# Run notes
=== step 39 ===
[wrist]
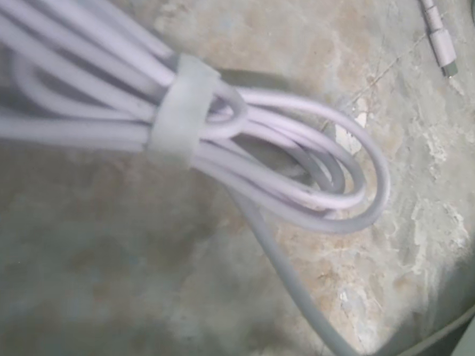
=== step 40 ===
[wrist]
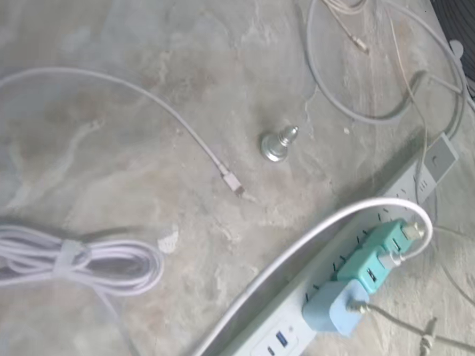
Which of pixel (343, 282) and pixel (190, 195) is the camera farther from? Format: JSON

{"result": "pixel (190, 195)"}

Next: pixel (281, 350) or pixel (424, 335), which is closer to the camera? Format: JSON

{"result": "pixel (281, 350)"}

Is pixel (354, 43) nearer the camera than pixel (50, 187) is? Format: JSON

{"result": false}

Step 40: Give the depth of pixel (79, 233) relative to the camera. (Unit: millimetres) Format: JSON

{"result_mm": 310}

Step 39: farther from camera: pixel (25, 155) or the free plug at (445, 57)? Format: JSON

{"result": "free plug at (445, 57)"}

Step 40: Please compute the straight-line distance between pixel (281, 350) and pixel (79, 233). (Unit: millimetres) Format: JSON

{"result_mm": 180}

